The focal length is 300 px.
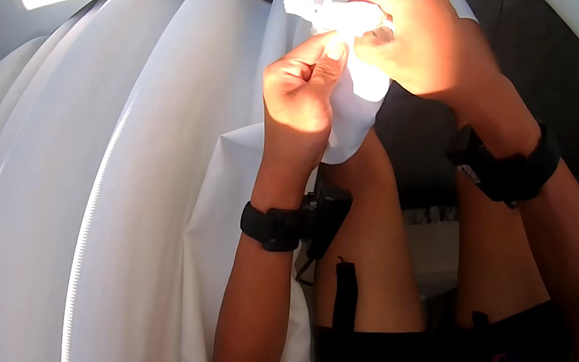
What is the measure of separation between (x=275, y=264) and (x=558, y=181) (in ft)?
0.760

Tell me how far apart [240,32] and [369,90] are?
31.0cm

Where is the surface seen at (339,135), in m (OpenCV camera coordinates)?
(0.046, -0.042, 0.266)

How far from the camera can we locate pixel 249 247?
23.9cm

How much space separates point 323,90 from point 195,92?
0.164 metres

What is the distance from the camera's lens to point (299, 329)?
1.051ft

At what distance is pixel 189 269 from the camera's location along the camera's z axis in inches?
11.44

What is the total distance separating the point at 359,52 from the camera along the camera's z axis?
19.2 centimetres

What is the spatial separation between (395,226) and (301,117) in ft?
0.762

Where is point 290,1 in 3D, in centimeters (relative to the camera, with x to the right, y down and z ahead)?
(-0.1, -17.1, 24.5)

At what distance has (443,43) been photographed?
0.481 ft

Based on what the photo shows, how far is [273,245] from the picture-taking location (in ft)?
0.771

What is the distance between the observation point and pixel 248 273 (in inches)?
9.42

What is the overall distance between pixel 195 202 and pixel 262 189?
4.70 inches

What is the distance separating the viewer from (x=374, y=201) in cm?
36.6

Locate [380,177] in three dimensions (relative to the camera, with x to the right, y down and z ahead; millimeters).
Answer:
(121, -5, 383)

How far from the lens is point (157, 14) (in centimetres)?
39.7
